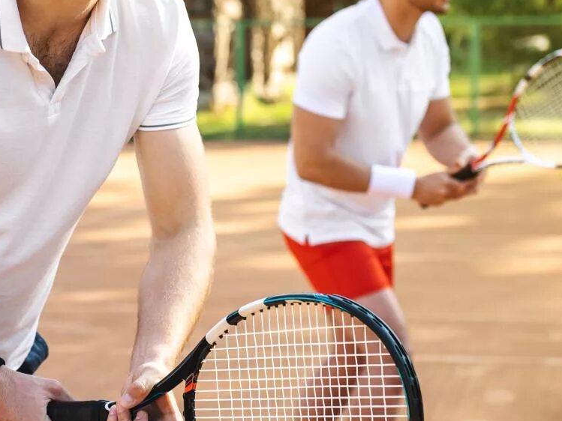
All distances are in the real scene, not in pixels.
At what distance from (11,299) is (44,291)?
15 centimetres

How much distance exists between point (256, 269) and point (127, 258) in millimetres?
1058

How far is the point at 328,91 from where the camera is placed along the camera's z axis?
14.7 feet

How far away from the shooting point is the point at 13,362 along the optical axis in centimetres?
282

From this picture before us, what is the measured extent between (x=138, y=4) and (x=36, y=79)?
0.30 metres

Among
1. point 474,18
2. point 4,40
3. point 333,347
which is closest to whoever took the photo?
point 4,40

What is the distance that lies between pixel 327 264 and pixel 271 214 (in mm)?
7221

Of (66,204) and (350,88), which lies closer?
(66,204)

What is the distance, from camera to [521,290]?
8.38m

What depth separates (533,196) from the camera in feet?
42.8

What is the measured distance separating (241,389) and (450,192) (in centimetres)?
180

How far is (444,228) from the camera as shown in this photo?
36.1 ft

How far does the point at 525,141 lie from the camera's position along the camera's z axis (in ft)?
22.6

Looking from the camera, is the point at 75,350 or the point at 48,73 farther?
the point at 75,350

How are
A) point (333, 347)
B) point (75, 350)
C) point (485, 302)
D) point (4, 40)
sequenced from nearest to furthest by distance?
1. point (4, 40)
2. point (333, 347)
3. point (75, 350)
4. point (485, 302)

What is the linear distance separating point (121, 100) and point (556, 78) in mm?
4215

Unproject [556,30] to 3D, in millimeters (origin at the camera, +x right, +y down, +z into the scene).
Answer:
(4483, -2939, 23211)

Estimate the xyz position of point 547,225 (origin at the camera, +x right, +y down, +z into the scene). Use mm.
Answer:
(2060, 118, 11082)

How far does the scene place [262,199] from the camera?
41.7 feet

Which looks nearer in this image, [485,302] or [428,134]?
[428,134]

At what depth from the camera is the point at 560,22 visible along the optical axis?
1949 cm

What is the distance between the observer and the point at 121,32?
8.65 feet

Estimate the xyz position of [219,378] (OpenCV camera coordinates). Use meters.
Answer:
(-0.13, 0.35, 3.00)
